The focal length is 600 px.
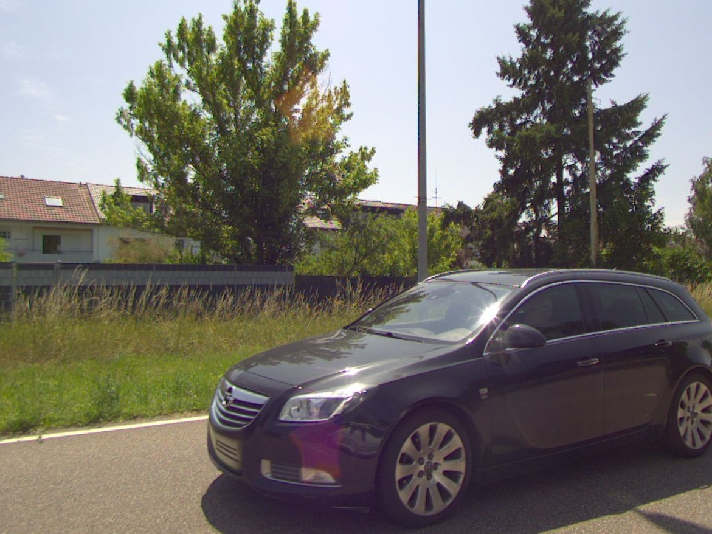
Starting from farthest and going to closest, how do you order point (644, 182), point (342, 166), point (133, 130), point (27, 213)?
1. point (27, 213)
2. point (644, 182)
3. point (342, 166)
4. point (133, 130)

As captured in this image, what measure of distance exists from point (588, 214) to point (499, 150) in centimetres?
945

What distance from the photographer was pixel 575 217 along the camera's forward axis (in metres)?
28.7

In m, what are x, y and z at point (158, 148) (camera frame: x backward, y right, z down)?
(-19.60, -6.57, -3.77)

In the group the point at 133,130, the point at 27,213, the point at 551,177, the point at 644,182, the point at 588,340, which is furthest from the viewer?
the point at 27,213

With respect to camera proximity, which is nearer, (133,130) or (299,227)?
(133,130)

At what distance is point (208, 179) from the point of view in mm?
19528

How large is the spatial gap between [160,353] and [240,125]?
10.5m

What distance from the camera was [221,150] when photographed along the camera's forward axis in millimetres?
19103

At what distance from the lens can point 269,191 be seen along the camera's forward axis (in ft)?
59.7

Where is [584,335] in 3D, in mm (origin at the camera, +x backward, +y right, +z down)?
(-4430, 1657, 479)

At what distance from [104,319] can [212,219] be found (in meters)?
10.4

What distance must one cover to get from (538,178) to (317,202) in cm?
1393

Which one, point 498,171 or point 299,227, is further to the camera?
point 498,171

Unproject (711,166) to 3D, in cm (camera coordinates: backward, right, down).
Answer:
(-3693, 2146, -583)

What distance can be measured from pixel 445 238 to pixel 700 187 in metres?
17.1

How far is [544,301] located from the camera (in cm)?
583

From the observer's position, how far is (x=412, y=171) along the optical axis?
29.0 feet

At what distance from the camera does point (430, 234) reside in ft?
122

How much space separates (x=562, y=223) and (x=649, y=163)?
221 inches

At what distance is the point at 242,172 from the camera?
17685mm

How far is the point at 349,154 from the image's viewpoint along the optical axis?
21.7 meters

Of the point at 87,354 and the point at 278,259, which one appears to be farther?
the point at 278,259
